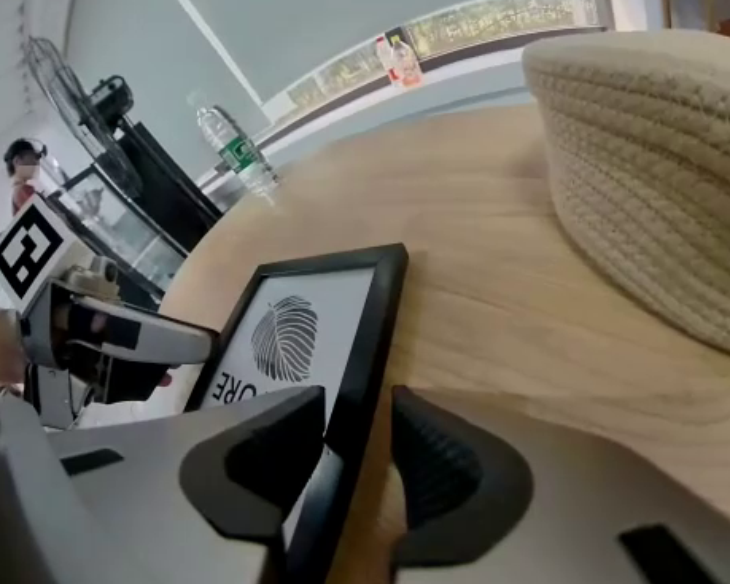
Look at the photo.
[request] In this image, is the surface at (334,67) over 190 cm away from the camera?
[reply] Nope
[request] From this vantage point, how far off is the surface at (177,96)? Reply in plain English.
[reply] Its depth is about 114.9 cm.
[request] Estimate the camera's range to the surface at (570,389). Reply in plain English.
[reply] The surface at (570,389) sits about 8.7 cm away.
[request] Looking at this photo, what's the depth of the surface at (185,115)? Reply in plain English.
[reply] About 129.1 cm from the camera.
[request] What is the distance between the camera and the surface at (337,118)? Reply in plain English.
[reply] Its depth is about 102.5 cm.
